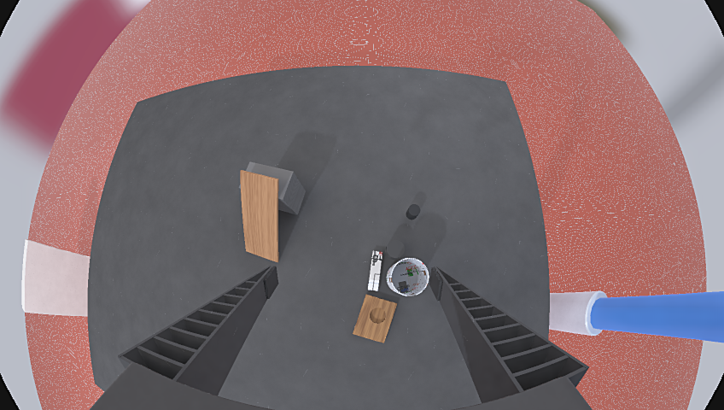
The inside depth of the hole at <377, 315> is 0.5cm.
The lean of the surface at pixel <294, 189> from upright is 0°.
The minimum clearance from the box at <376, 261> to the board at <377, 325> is 0.7cm.
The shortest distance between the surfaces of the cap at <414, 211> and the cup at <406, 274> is 6.6cm.
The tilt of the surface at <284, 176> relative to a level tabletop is 0°.
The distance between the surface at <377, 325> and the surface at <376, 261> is 9.3cm.
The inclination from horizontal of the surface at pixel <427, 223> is 0°.
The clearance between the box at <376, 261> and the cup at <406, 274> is 1.0cm.
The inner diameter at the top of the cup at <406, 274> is 4.5cm.
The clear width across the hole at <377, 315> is 2.3cm.
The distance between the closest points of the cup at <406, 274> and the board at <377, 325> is 1.5cm.
